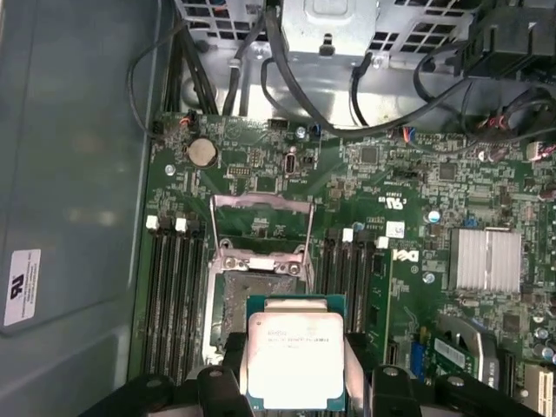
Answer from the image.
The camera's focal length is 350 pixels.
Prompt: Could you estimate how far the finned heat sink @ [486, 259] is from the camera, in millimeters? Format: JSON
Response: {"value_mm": 236}

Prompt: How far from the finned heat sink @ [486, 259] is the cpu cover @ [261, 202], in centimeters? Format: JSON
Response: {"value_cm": 16.1}

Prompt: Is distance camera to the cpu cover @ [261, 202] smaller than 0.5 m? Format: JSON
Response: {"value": true}

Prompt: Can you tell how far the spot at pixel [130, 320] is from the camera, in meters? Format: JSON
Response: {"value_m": 0.249}

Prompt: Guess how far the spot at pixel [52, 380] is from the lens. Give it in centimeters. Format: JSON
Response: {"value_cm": 16.9}

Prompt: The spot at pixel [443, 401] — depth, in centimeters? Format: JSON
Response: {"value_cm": 10.3}

